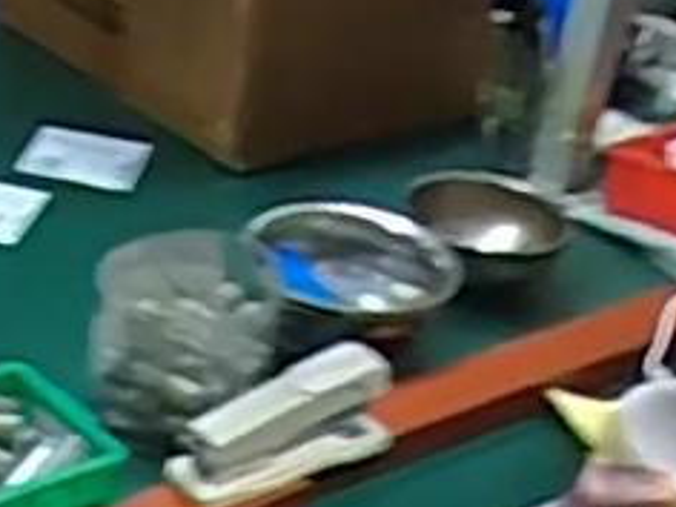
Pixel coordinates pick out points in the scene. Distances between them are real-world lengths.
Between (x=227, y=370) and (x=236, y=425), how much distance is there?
0.276 ft

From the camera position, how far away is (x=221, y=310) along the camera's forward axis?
907mm

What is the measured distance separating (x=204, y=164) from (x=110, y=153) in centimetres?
7.5

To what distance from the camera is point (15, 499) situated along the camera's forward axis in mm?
746

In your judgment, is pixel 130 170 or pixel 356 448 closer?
pixel 356 448

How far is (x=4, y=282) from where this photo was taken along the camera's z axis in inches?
41.01

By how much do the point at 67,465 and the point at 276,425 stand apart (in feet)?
0.36

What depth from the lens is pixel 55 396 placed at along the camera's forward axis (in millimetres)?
828

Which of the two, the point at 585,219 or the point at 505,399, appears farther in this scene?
the point at 585,219

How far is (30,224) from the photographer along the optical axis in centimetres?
110.9

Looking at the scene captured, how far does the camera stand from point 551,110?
51.50 inches

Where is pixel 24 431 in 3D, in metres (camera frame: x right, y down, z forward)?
(-0.158, 0.090, 0.824)

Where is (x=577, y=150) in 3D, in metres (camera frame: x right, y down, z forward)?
(0.166, -0.073, 1.199)

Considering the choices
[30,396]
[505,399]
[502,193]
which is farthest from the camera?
[502,193]

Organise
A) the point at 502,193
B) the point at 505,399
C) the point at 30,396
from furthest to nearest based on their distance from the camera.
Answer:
the point at 502,193, the point at 505,399, the point at 30,396

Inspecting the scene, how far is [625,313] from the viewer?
38.14 inches

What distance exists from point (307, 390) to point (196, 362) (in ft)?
0.24

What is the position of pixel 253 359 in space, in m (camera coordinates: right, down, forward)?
(-0.046, 0.058, 0.900)

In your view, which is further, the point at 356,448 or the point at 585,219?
the point at 585,219

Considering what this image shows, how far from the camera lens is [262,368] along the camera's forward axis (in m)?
0.91

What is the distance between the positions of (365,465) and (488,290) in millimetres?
239

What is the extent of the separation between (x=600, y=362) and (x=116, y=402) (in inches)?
11.14

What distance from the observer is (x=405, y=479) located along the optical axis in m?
0.87
